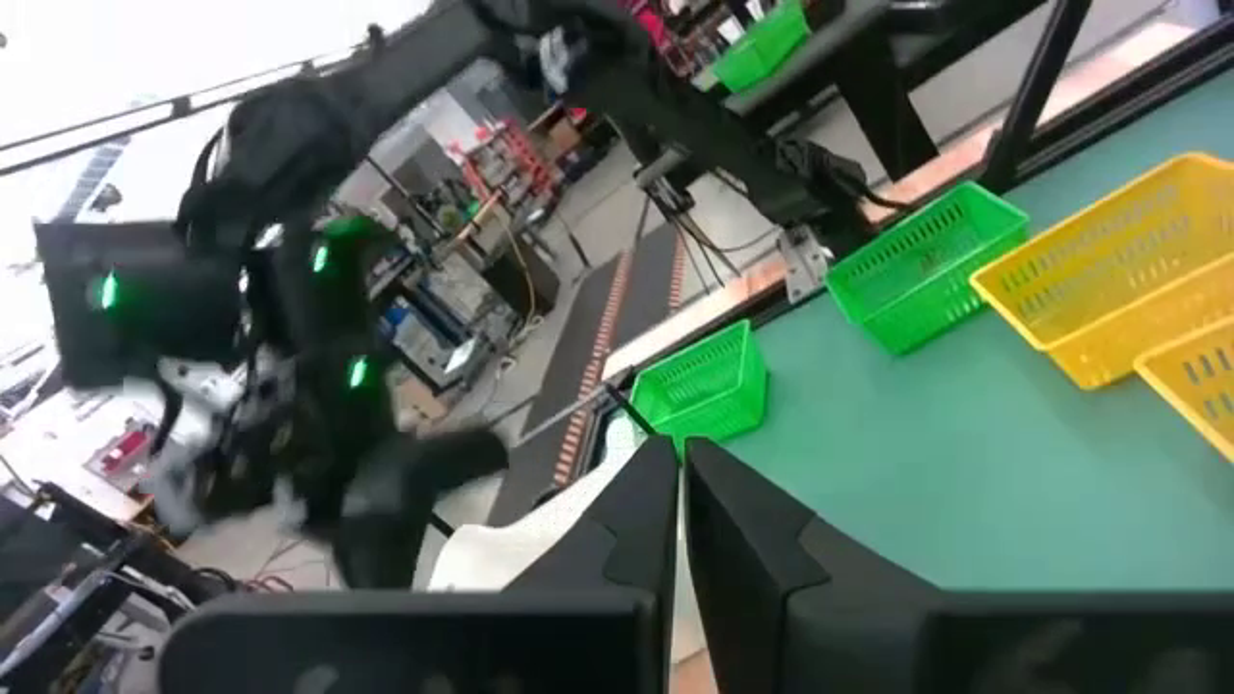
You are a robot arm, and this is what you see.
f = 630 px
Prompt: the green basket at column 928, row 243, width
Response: about 16.3cm

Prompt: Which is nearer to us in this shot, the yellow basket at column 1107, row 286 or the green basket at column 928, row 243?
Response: the yellow basket

